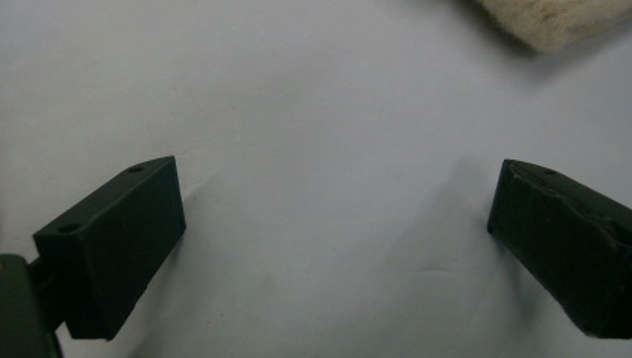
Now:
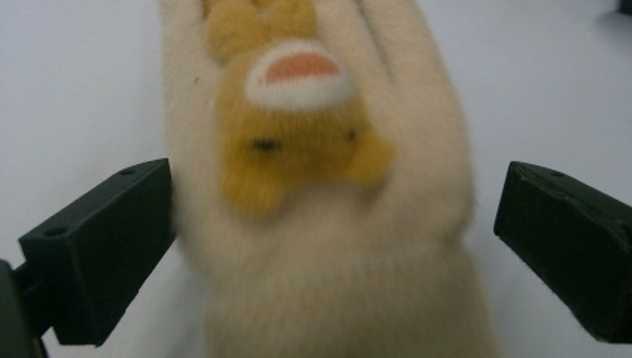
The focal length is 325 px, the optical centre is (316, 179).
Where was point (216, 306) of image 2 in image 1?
out of view
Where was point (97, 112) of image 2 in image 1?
out of view
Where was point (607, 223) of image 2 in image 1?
on the gripper
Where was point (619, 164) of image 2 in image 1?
out of view
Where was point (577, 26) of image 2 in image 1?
out of view
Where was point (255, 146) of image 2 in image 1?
out of view
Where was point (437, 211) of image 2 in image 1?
out of view
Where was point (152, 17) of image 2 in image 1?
out of view
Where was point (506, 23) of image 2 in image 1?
out of view
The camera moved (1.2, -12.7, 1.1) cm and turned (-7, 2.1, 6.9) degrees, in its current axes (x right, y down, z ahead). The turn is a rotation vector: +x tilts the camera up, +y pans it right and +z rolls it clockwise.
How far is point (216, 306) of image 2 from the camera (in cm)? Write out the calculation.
Same point in image 1: out of view, so can't triangulate
Estimated depth ~ 8.8 cm
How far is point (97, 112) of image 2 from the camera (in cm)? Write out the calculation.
Same point in image 1: out of view, so can't triangulate
Estimated depth ~ 13.6 cm
